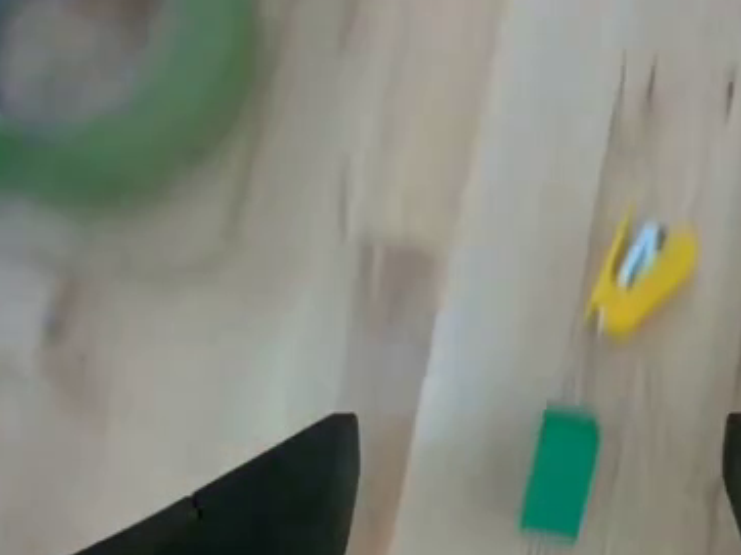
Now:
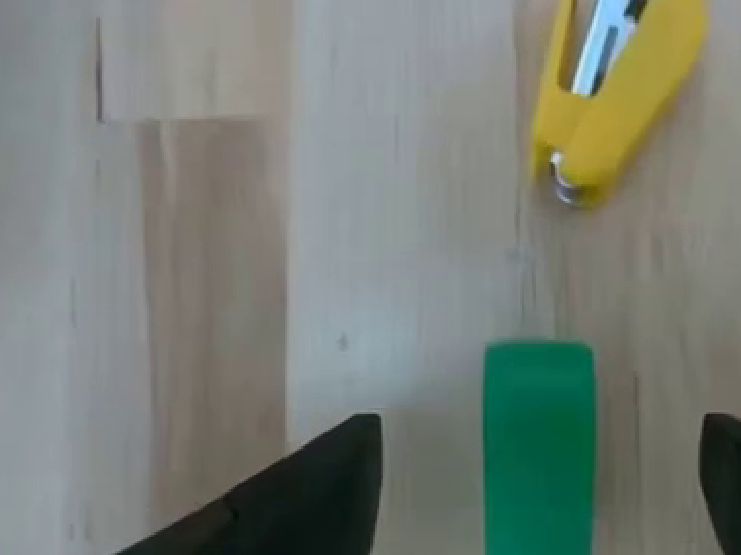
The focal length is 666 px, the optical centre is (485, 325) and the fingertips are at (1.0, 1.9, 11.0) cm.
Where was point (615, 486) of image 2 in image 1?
[598, 495]
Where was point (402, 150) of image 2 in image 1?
[513, 286]
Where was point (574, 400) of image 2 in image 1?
[586, 445]
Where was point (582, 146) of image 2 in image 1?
[617, 311]
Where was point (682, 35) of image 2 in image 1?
[683, 262]
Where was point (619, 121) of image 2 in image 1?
[640, 301]
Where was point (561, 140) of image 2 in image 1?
[607, 303]
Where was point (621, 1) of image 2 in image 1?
[653, 236]
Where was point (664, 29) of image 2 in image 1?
[673, 258]
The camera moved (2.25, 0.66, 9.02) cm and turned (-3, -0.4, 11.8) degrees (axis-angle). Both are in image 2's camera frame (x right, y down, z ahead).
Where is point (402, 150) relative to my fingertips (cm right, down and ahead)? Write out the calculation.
In image 1: (513, 286)
Lens distortion: small
Corrected for the turn = (513, 286) rotated by (3, 0.4, -11.8) degrees = (506, 246)
Parallax in x = 506 - 402 = 104 px
Pixels from centre = 506 - 485 = 21 px
Depth = (focal length × move right - pixels from centre × move ahead) / parallax = (666 × 2.25 - 21 × 9.02) / 104 = (1498.5 - 189.42) / 104 = 1309.08 / 104 = 12.6 cm
Right of the camera = (x - centre x) × depth / focal length = (402 - 485) × 12.6 / 666 = -1.6 cm
Down from the camera = (y - centre y) × depth / focal length = (150 - 325) × 12.6 / 666 = -3.3 cm
Offset = (right, down, depth) - fingertips = (-1.6, -3.3, 12.6) - (1.0, 1.9, 11.0) = (-2.6, -5.2, 1.6) cm
Would the fingertips close on that exact spot? no
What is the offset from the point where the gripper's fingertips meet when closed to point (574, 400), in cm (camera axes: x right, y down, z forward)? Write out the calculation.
In image 1: (586, 445)
Lens distortion: small
Corrected for the turn = (586, 445) rotated by (3, 0.4, -11.8) degrees = (609, 386)
Parallax in x = 609 - 574 = 35 px
Pixels from centre = 609 - 485 = 124 px
Depth = (focal length × move right - pixels from centre × move ahead) / parallax = (666 × 2.25 - 124 × 9.02) / 35 = (1498.5 - 1118.48) / 35 = 380.02 / 35 = 10.9 cm
Right of the camera = (x - centre x) × depth / focal length = (574 - 485) × 10.9 / 666 = 1.5 cm
Down from the camera = (y - centre y) × depth / focal length = (400 - 325) × 10.9 / 666 = 1.2 cm
Offset = (right, down, depth) - fingertips = (1.5, 1.2, 10.9) - (1.0, 1.9, 11.0) = (0.5, -0.7, -0.1) cm
Would the fingertips close on that exact spot? yes
